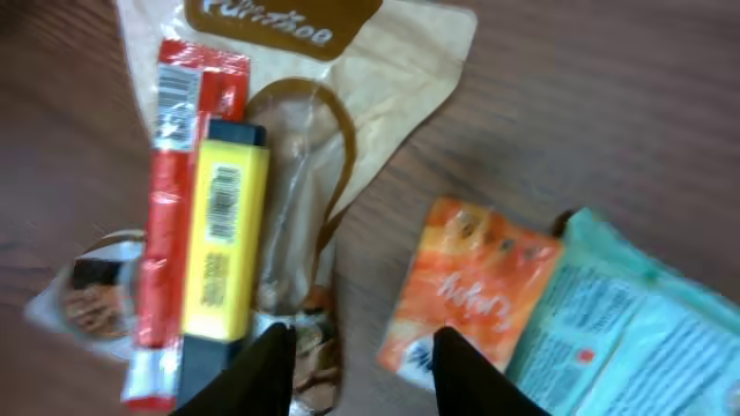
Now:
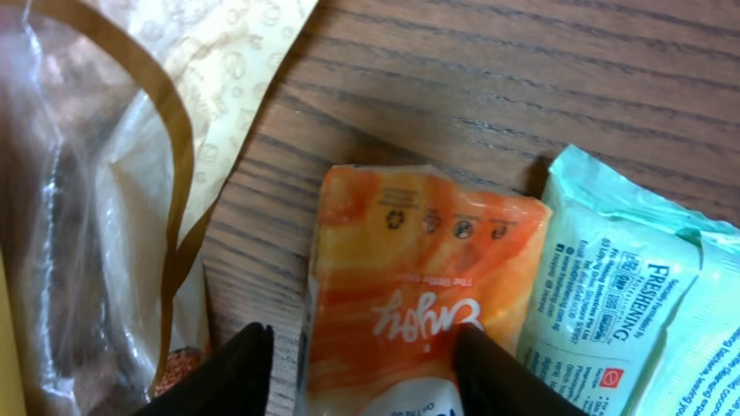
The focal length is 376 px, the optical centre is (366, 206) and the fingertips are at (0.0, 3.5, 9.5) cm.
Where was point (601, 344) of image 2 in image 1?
[581, 332]
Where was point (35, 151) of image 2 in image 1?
[288, 159]
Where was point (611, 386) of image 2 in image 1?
[585, 361]
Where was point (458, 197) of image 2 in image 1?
[507, 227]
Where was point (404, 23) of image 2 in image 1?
[493, 114]
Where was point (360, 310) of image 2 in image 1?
[433, 277]
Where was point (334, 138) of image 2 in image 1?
[434, 176]
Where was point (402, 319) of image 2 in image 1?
[455, 289]
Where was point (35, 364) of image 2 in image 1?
[262, 268]
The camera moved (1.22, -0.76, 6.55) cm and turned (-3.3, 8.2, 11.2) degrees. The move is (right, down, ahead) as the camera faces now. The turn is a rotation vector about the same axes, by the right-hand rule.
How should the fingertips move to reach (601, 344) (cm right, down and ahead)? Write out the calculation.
Match in image 1: (581, 332)
Lens distortion: small
With the camera's turn undone = (581, 332) rotated by (3.3, -8.2, -11.2) degrees = (529, 265)
Shift in y = 265 - 344 = -79 px
Pixels from centre = 265 - 206 = 59 px
Depth = (focal length * move down - pixels from centre * move ahead) / shift = (376 * (-0.76) - 59 * 6.55) / (-79) = (-285.76 - 386.45) / (-79) = -672.21 / (-79) = 8.5 cm
Right of the camera = (x - centre x) * depth / focal length = (601 - 366) * 8.5 / 376 = 5.3 cm
Down from the camera = (y - centre y) * depth / focal length = (344 - 206) * 8.5 / 376 = 3.1 cm
From the fingertips = (right, down, depth) - fingertips = (5.3, 3.1, 8.5) - (0.0, 3.5, 9.5) = (5.3, -0.4, -1.0) cm
If I closed now, would that point be between the fingertips? no
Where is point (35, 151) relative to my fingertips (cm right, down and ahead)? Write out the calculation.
Match in image 1: (288, 159)
Lens distortion: small
With the camera's turn undone = (288, 159) rotated by (3.3, -8.2, -11.2) degrees = (219, 157)
Shift in x = 219 - 35 = 184 px
Pixels from centre = 219 - 366 = -147 px
Depth = (focal length * move right - pixels from centre * move ahead) / shift = (376 * 1.22 - (-147) * 6.55) / 184 = (458.72 - (-962.85)) / 184 = 1421.57 / 184 = 7.7 cm
Right of the camera = (x - centre x) * depth / focal length = (35 - 366) * 7.7 / 376 = -6.8 cm
Down from the camera = (y - centre y) * depth / focal length = (151 - 206) * 7.7 / 376 = -1.1 cm
From the fingertips = (right, down, depth) - fingertips = (-6.8, -1.1, 7.7) - (0.0, 3.5, 9.5) = (-6.8, -4.6, -1.8) cm
If I closed now, would that point be between the fingertips? no
